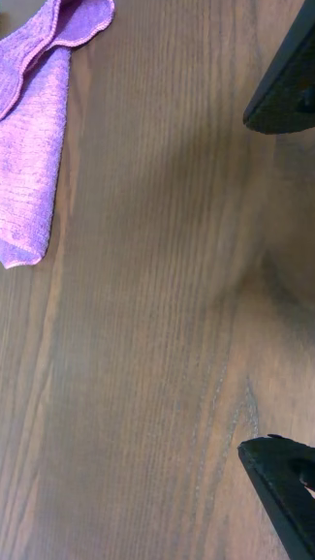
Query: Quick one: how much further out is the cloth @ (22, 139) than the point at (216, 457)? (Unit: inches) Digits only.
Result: 3.6
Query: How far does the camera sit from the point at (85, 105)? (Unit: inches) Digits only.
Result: 11.7
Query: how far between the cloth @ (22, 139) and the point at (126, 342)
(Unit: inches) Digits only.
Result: 8.2
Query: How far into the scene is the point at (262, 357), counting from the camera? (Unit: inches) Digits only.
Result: 7.5
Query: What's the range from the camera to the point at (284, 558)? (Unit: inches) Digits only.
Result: 6.8
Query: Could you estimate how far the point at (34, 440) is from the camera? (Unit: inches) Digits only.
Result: 11.5
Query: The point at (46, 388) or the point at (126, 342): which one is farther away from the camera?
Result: point at (46, 388)
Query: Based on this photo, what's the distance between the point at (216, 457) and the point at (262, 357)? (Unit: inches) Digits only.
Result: 2.9
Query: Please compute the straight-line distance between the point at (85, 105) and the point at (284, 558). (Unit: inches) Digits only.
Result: 14.6
